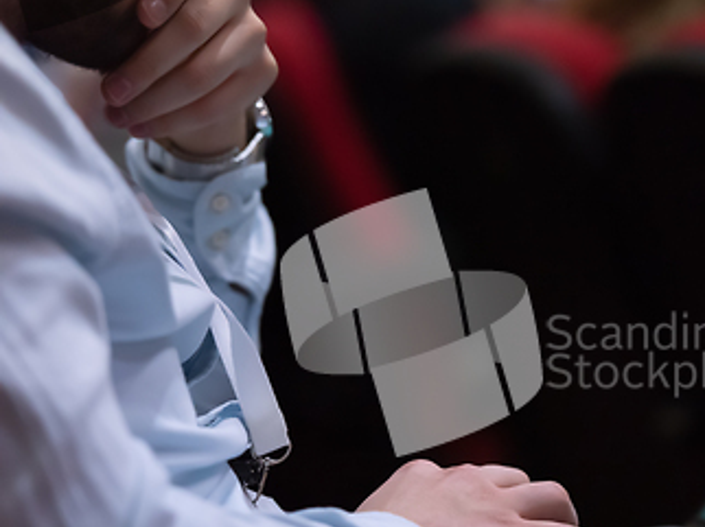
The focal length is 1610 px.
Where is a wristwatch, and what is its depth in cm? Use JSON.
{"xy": [213, 162], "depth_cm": 89.1}
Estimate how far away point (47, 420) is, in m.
0.567
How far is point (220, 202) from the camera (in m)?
0.896
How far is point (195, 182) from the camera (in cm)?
88.9
